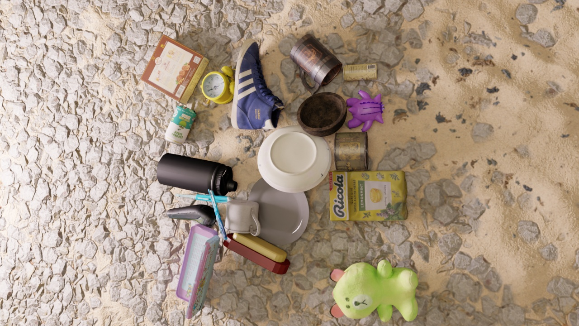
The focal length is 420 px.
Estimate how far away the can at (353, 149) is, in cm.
97.5
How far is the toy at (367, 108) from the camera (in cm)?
99.0
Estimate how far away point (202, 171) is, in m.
1.03
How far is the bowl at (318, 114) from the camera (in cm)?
100.8
